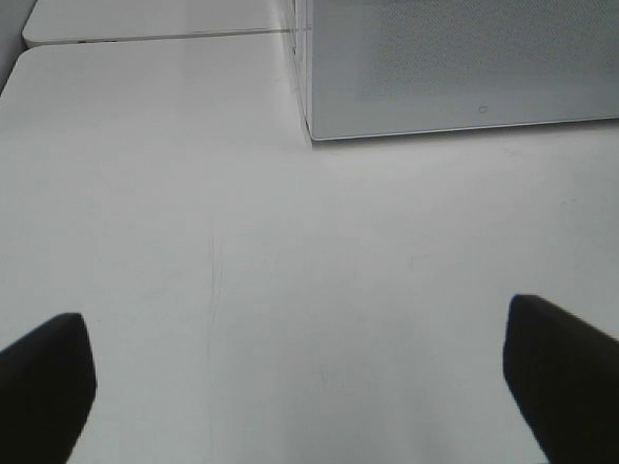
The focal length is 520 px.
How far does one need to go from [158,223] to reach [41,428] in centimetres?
39.4

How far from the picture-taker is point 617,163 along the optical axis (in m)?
0.525

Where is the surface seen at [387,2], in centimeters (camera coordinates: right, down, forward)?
(6.4, -18.9, 42.5)

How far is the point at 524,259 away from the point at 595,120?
0.223 m

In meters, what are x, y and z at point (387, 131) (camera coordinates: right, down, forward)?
(0.080, -0.103, 0.532)

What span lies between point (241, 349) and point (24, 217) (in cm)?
25.4

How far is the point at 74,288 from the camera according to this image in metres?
0.435

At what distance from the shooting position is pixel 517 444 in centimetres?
35.4

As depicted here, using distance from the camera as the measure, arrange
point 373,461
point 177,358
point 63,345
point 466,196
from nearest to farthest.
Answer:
point 63,345 < point 373,461 < point 177,358 < point 466,196

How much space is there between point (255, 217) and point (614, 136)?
1.264 feet

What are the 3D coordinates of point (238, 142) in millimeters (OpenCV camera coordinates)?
(-77, -97, 554)

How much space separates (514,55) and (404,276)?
0.232 m

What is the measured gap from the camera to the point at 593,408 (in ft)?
0.304

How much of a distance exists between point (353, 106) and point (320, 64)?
0.061 m

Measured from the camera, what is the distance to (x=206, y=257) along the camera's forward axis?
0.454 metres

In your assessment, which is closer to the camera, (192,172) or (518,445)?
(518,445)

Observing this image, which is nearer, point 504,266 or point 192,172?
point 504,266

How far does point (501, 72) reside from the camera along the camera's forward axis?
49.4 cm

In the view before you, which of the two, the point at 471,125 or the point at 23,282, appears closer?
the point at 23,282

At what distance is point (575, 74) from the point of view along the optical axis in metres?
0.504

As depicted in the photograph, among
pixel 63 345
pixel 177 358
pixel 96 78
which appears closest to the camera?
pixel 63 345

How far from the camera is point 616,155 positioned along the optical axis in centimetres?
53.2

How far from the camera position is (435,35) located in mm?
452
